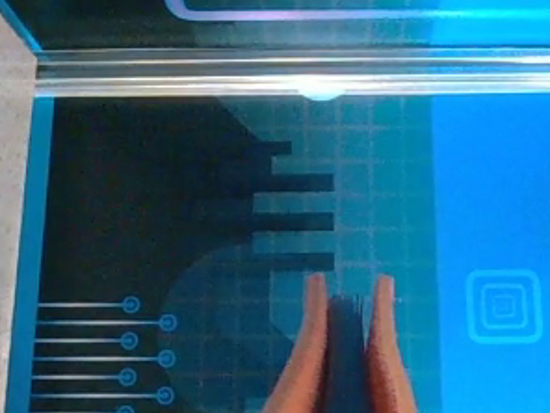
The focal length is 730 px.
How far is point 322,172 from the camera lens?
0.79 meters

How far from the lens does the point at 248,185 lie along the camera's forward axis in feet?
2.59

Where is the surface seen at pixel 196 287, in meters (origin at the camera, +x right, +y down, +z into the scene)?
(-0.081, 0.085, 0.763)

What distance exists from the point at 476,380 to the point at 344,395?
0.69m

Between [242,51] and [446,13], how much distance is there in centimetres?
21.8

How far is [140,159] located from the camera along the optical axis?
2.656 ft

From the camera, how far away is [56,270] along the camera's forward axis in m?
0.78

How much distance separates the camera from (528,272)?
73.5 centimetres

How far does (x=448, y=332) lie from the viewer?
0.73 meters

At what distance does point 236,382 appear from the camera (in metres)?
0.73

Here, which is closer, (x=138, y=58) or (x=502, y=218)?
(x=502, y=218)

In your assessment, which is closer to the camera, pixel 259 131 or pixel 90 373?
pixel 90 373

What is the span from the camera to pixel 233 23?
751 mm

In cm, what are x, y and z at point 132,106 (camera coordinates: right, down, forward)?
(-15.6, -10.9, 82.7)

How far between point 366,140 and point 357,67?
78 millimetres

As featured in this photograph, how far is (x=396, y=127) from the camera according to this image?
0.79m

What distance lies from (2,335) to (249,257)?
0.25 metres

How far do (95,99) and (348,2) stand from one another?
30.7 centimetres

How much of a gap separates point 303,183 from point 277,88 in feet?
0.36

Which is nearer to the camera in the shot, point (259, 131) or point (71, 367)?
point (71, 367)

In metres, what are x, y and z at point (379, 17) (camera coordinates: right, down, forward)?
(0.106, -0.188, 0.731)
